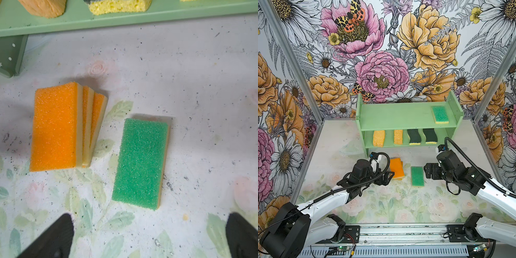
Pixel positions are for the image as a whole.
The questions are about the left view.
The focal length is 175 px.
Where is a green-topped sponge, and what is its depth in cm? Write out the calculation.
Location: (140, 163)
Opposite edges: (118, 159), (164, 167)
Size in pixels = √((164 − 118)² + (167 − 159)²) = 47 px
Real size ≈ 6.3 cm
Depth = focal length × real size ÷ size in pixels = 175 × 6.3 ÷ 47 = 23.5 cm
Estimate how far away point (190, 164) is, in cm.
26.0
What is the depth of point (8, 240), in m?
0.295
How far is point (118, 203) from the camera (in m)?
0.270
